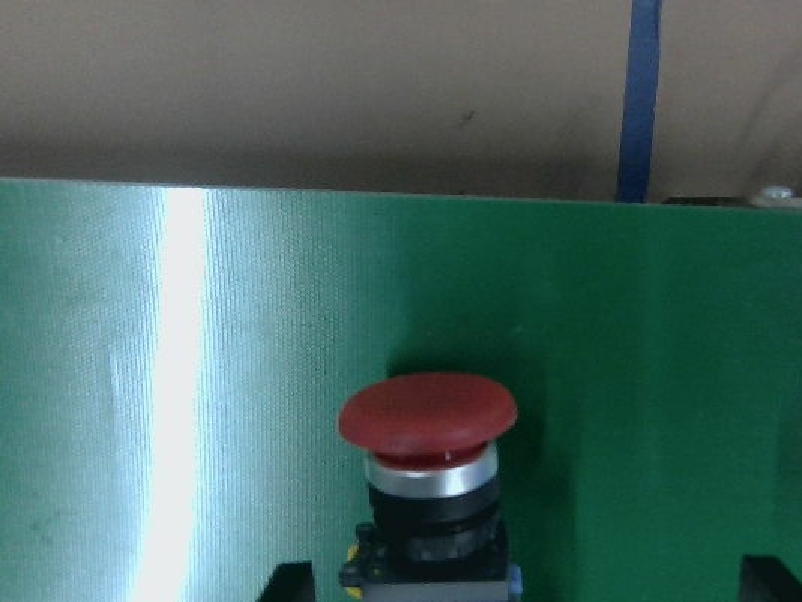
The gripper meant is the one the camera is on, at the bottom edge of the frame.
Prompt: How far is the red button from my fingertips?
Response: 5 cm

